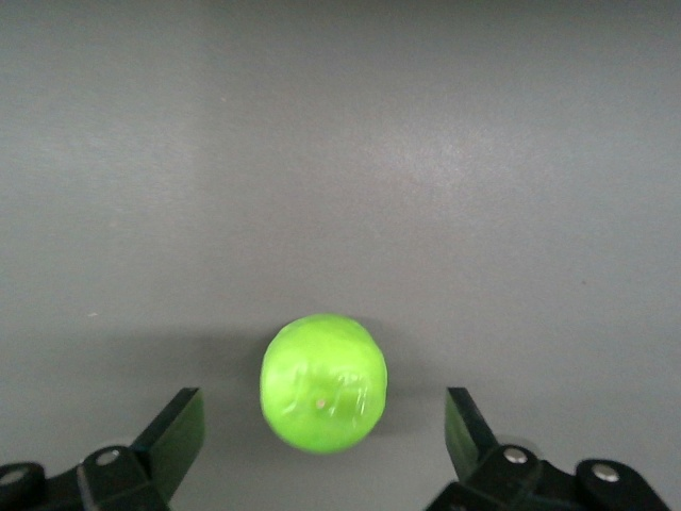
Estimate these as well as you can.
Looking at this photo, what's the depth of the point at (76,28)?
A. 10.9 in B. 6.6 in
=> A
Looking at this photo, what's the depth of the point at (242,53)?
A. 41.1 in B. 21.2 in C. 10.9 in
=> C
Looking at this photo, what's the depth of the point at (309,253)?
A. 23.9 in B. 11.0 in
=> B
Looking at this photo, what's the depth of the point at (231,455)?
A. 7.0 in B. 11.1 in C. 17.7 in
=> B
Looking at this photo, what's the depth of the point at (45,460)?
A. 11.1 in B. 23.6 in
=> A
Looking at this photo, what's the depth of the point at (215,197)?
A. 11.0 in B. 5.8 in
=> A
